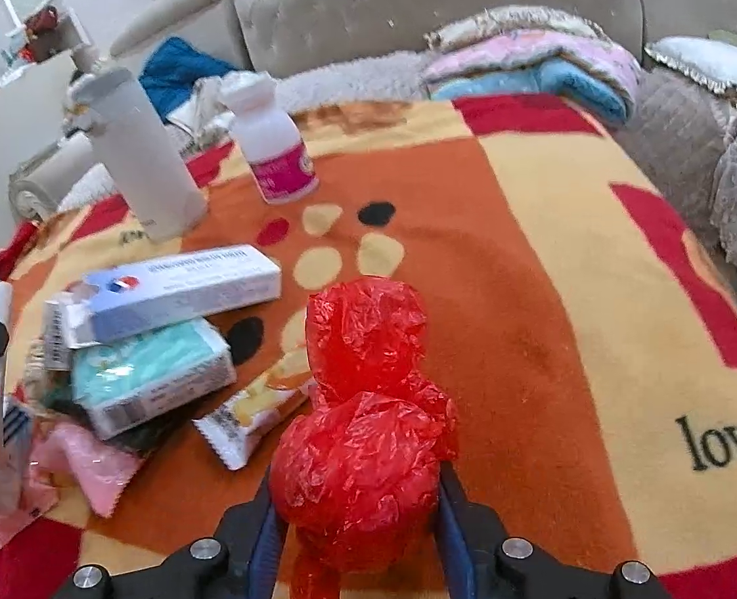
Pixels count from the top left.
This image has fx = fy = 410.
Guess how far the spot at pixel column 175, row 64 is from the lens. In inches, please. Approximately 52.9 in.
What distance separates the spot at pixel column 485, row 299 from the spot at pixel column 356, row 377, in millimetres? Approximately 100 mm.
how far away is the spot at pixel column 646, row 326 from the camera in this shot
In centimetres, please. Approximately 16.0 cm.
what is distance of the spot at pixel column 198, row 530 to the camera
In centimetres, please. Approximately 14.2 cm.
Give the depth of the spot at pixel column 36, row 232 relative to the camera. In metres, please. Approximately 0.556 m.
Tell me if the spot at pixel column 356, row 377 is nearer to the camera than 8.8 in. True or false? True.
